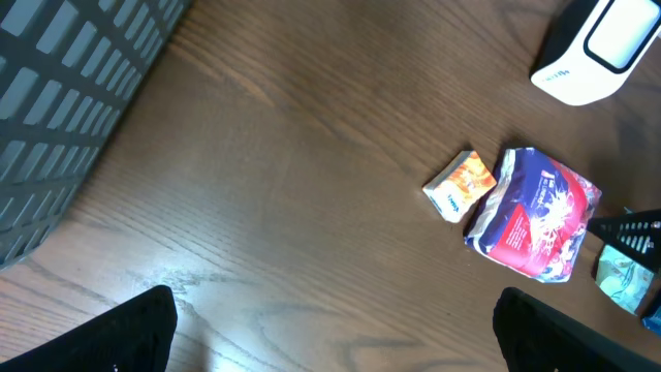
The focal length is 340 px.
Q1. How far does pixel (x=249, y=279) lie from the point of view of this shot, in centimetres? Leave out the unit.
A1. 36.5

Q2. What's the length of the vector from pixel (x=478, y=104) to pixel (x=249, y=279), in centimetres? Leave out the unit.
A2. 34.8

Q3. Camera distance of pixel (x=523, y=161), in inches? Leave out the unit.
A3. 15.2

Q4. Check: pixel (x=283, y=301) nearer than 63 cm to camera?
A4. Yes

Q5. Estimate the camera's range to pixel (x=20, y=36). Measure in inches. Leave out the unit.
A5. 6.2

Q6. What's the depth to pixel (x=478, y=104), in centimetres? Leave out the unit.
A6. 42.2

